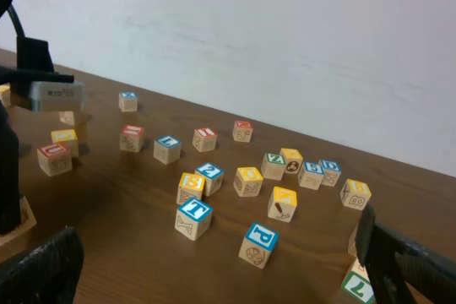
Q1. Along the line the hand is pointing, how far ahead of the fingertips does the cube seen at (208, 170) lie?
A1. 257 millimeters

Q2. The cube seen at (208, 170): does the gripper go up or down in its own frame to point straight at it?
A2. down

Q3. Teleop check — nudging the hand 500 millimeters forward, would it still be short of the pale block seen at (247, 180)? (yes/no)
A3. no

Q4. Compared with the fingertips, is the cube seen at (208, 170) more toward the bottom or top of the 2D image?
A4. top

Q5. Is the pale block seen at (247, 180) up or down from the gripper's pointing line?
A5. down

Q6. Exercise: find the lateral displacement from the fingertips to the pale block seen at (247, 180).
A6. 39 millimeters to the right

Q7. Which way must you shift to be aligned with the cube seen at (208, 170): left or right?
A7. left

